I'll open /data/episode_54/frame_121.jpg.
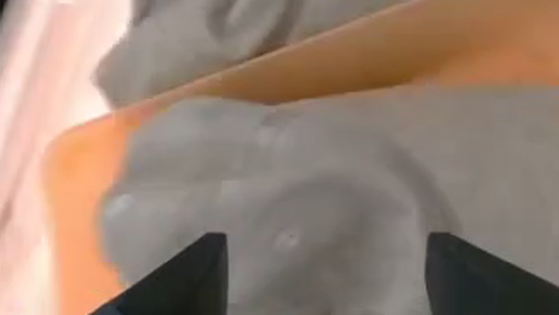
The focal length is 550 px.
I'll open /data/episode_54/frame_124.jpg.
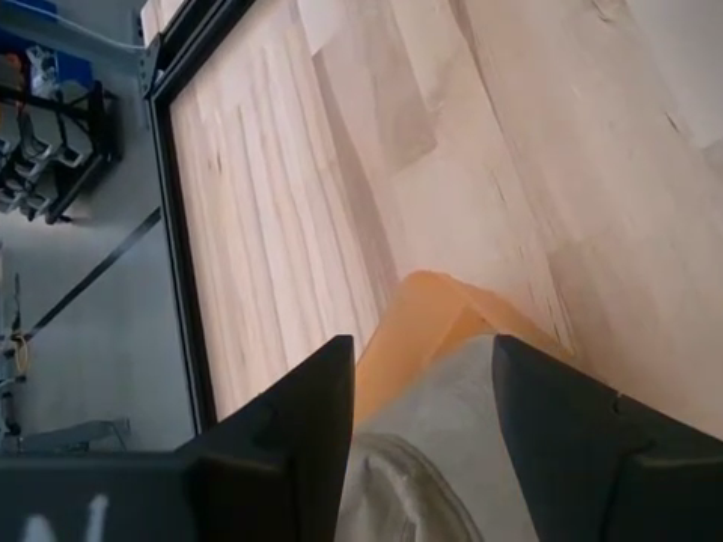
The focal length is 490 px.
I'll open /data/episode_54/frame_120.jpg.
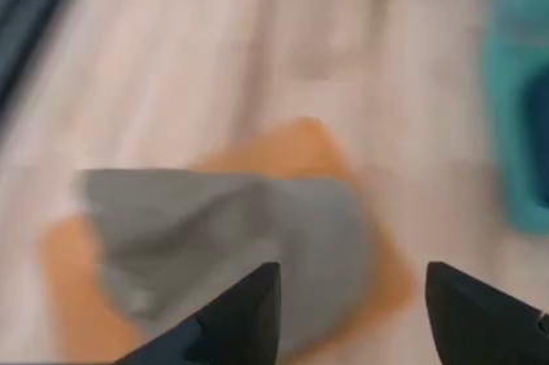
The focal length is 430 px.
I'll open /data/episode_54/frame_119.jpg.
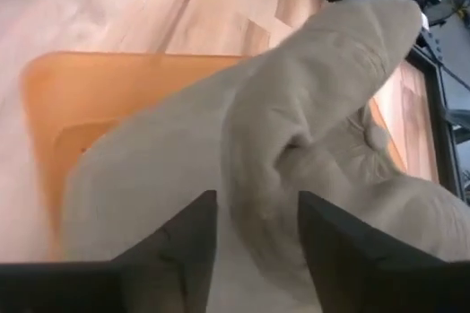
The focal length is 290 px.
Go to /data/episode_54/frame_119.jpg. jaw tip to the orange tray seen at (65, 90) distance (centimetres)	10.8
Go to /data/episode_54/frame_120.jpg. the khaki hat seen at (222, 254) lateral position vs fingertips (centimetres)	left by 7.3
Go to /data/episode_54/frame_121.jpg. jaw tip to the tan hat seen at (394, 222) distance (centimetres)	6.2
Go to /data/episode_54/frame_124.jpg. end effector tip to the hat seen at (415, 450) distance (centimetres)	14.0
